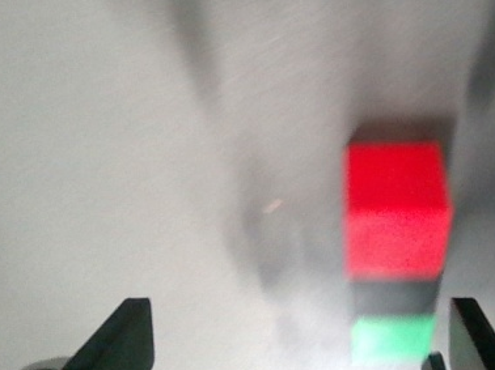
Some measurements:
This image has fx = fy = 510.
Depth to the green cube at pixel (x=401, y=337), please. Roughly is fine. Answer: Roughly 27 cm.
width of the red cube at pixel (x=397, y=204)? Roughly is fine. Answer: Roughly 3 cm.
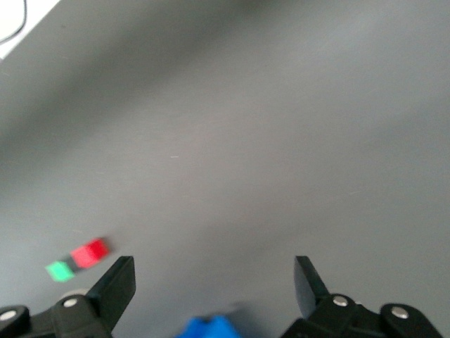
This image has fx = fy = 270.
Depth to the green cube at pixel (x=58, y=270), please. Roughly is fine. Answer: Roughly 55 cm.
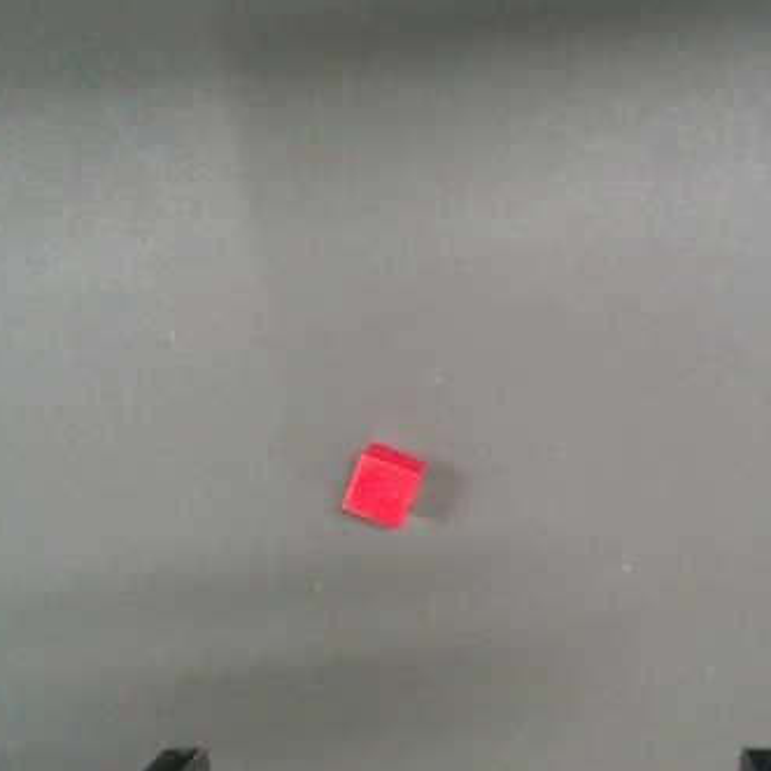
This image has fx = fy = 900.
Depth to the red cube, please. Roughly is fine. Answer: Roughly 52 cm.
